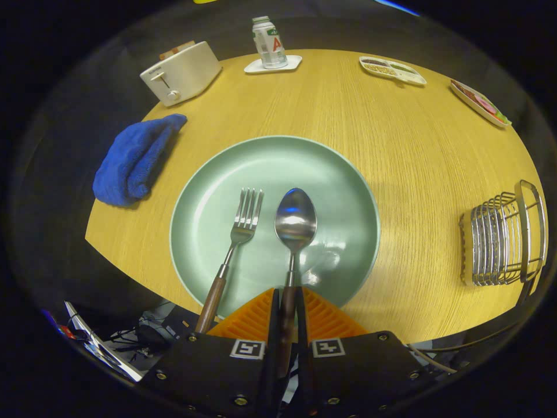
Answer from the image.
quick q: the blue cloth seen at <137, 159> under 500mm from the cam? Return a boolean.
true
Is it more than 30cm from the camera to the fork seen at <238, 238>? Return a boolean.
false
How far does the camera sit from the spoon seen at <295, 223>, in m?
0.165
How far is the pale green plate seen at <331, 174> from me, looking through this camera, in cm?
17.8
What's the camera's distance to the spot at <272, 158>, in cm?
20.3
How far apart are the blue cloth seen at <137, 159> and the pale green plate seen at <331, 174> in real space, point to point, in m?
0.265
